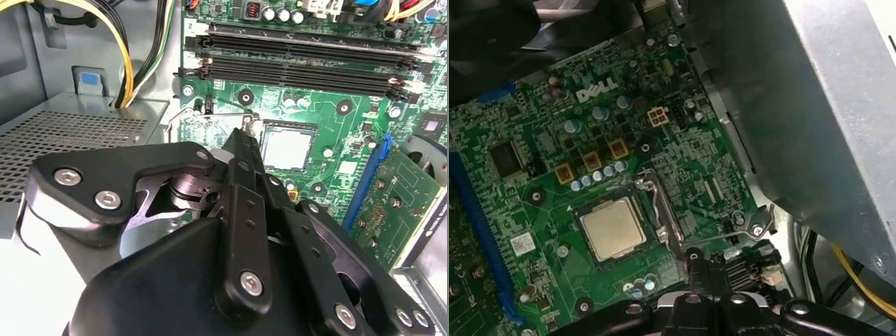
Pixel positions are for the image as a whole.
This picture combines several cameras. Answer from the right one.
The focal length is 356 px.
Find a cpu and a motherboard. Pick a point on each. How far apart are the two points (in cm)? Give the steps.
Cpu: pixel (613, 229), depth ≈ 21.7 cm
Motherboard: pixel (533, 174), depth ≈ 22.0 cm
Difference across the image ≈ 5.9 cm
Depth difference = 22.0 - 21.7 = 0.3 cm
Total distance = sqrt(difference across the image^2 + depth difference^2) = sqrt(5.9^2 + 0.3^2) = 5.9 cm
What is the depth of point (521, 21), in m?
0.13
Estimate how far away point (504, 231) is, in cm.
22.2
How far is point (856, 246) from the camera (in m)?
0.11
